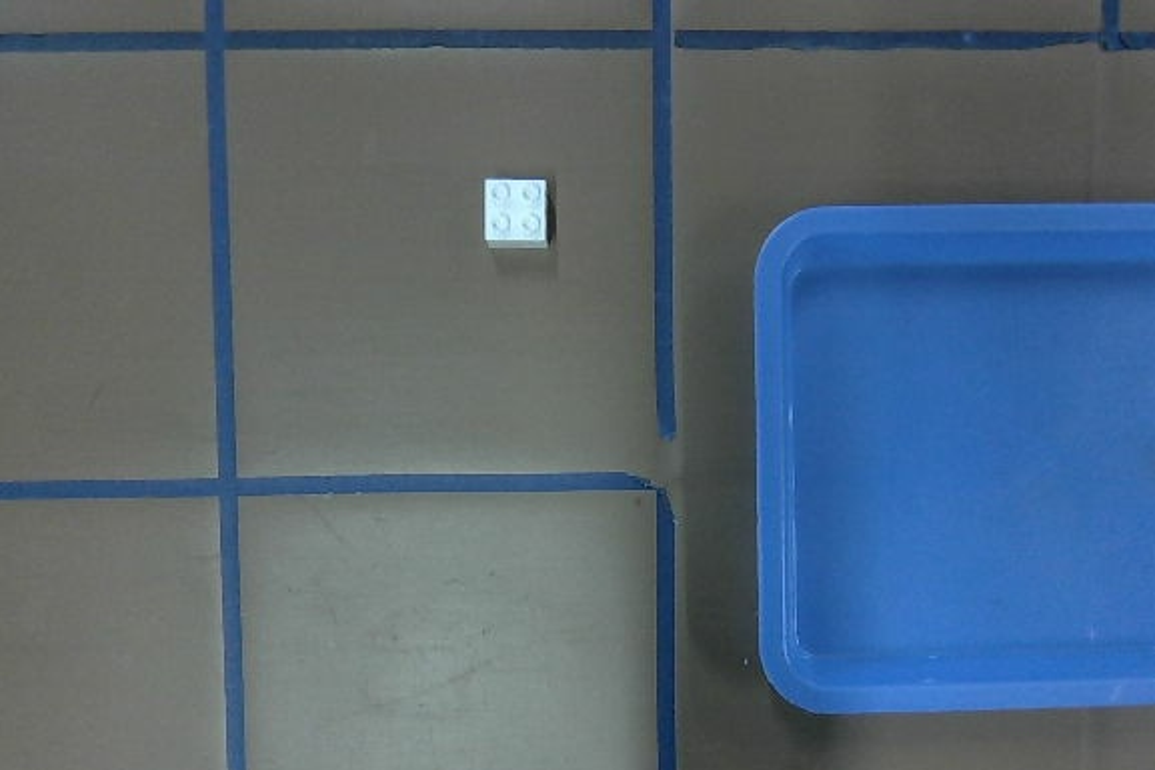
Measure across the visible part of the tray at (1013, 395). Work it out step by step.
Real size: about 26.4 cm
Opposite edges: (1009, 207), (1015, 707)
Size in pixels = sqrt((1015 - 1009)^2 + (707 - 207)^2) = 500 px
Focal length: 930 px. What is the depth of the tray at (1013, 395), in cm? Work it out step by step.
Depth = focal length * real size / size in pixels = 930 * 26.4 / 500 = 49.1 cm
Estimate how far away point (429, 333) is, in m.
0.51
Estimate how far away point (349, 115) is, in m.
0.51
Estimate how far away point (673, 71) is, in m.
0.51
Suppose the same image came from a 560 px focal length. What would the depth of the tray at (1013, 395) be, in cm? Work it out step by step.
Depth = focal length * real size / size in pixels = 560 * 26.4 / 500 = 29.6 cm
